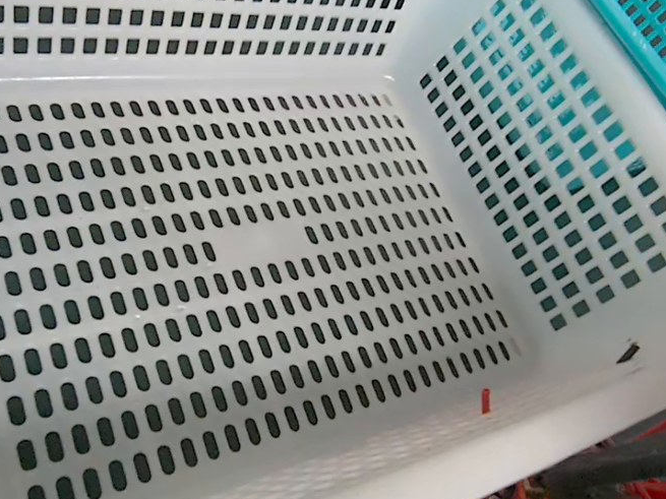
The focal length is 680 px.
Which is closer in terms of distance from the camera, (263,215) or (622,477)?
(622,477)

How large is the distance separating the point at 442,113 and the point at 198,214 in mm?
176

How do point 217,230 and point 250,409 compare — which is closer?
point 250,409

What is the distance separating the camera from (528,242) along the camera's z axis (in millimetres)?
378

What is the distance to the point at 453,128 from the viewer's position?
0.41 m

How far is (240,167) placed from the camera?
0.34m

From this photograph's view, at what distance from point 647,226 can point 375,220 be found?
12.8 cm

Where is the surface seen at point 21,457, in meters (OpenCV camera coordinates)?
(-0.110, 0.068, 0.229)

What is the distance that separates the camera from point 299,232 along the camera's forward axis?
13.18 inches

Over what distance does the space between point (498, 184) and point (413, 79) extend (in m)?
0.09

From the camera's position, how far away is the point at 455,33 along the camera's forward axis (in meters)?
0.41

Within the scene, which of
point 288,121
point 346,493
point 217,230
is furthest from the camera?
point 288,121

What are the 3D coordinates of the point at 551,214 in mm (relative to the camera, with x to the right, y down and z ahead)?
(112, -16, 368)

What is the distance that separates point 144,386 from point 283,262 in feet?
0.29

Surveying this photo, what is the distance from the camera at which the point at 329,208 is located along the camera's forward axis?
358mm

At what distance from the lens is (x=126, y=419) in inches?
9.95

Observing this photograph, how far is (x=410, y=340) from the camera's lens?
33.7cm

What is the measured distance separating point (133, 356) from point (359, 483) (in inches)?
4.98

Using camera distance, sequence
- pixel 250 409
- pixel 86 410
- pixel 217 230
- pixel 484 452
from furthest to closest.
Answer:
pixel 217 230, pixel 250 409, pixel 86 410, pixel 484 452

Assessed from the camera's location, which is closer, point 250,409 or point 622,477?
point 622,477

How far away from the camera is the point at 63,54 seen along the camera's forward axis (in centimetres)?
30.9

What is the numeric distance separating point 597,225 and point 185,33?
0.22 meters

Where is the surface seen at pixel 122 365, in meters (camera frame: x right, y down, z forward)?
(-0.083, 0.042, 0.260)
